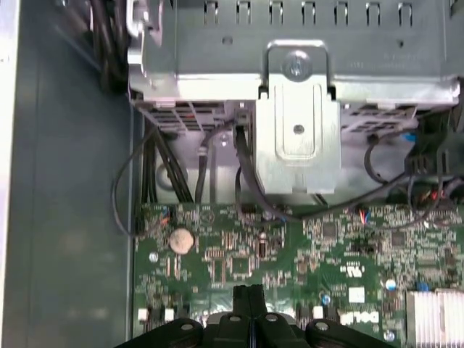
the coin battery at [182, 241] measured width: 2.1 centimeters
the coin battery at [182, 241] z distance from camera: 23.5 centimeters
